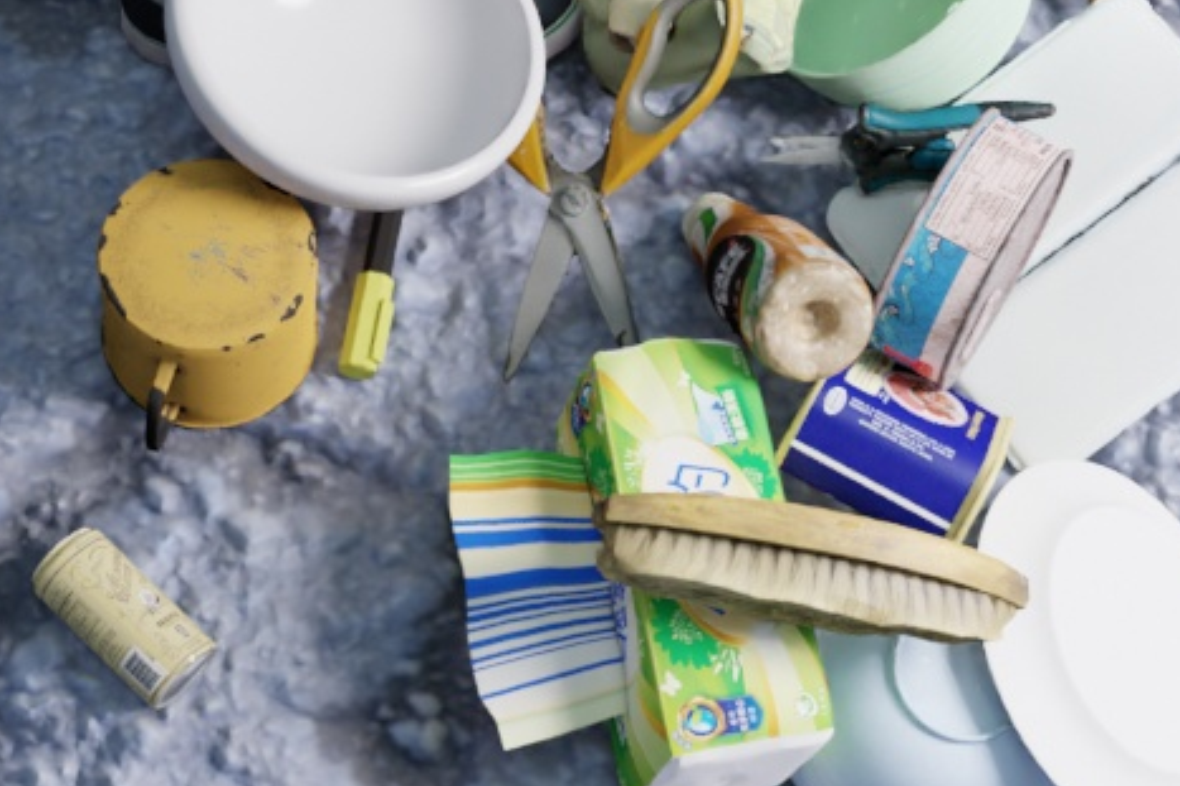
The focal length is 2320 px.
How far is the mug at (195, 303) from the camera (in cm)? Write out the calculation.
Edge pixels: (208, 158), (208, 427)
Physical size ≈ 12.3 cm
Size in the image = 427 - 158 = 269 px
Distance from the camera = focal length · physical size / size in the image = 2320 · 12.3 / 269 = 106.1 cm
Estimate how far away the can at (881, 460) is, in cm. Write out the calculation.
Edge pixels: (801, 407), (991, 489)
Physical size ≈ 9.8 cm
Size in the image = √((991 - 801)² + (489 - 407)²) = 207 px
Distance from the camera = focal length · physical size / size in the image = 2320 · 9.8 / 207 = 109.8 cm
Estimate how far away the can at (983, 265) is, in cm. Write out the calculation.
Edge pixels: (1033, 130), (903, 367)
Physical size ≈ 12.8 cm
Size in the image = √((1033 - 903)² + (367 - 130)²) = 270 px
Distance from the camera = focal length · physical size / size in the image = 2320 · 12.8 / 270 = 110.0 cm
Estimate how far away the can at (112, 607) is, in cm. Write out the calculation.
Edge pixels: (52, 547), (189, 680)
Physical size ≈ 8.4 cm
Size in the image = √((189 - 52)² + (680 - 547)²) = 191 px
Distance from the camera = focal length · physical size / size in the image = 2320 · 8.4 / 191 = 102.0 cm
